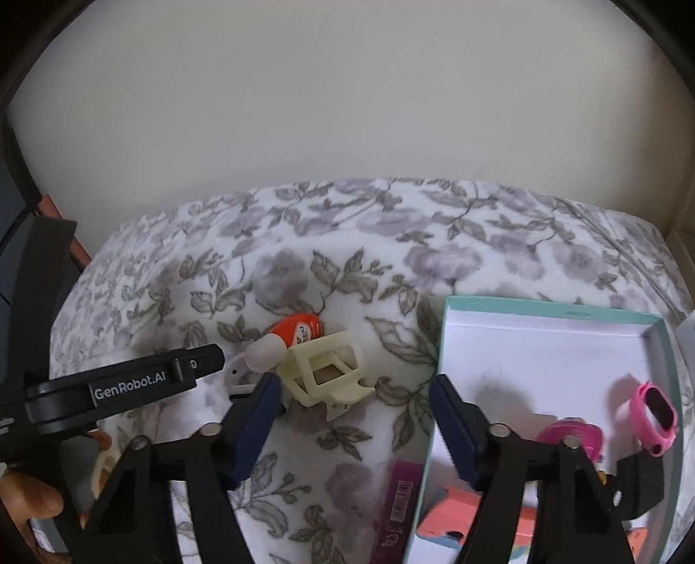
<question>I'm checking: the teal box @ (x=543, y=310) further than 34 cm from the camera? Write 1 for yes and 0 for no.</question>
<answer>0</answer>
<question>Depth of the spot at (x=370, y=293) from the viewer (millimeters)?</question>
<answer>223 mm</answer>
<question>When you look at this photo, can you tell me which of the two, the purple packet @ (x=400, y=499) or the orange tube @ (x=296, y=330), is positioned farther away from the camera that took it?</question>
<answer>the orange tube</answer>
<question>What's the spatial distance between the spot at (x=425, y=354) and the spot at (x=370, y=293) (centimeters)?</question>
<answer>6.9 cm</answer>
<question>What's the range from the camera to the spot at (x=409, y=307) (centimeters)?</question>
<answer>20.8 cm</answer>
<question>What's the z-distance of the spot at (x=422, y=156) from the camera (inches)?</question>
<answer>12.1 in</answer>
